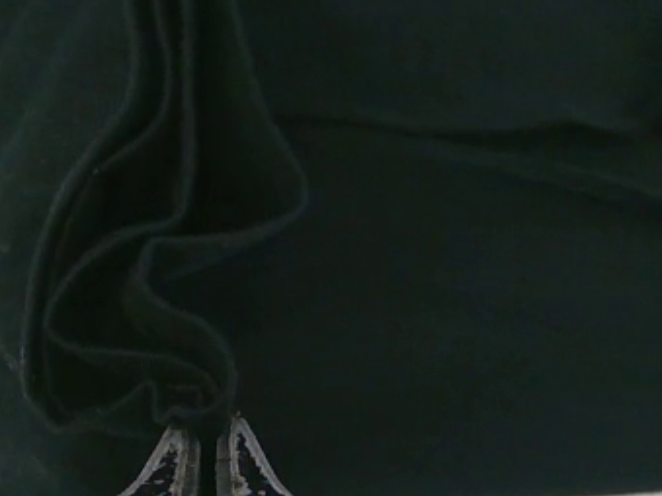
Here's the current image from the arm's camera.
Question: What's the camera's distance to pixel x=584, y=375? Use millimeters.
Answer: 264 millimeters

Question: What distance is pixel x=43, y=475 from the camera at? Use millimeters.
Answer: 180 millimeters

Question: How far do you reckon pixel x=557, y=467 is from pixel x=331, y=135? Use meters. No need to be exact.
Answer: 0.13 meters

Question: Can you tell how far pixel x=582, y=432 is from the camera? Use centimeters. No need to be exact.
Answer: 26 centimeters

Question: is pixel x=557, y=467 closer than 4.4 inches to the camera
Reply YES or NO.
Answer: NO

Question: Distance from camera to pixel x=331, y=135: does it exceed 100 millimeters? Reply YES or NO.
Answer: YES

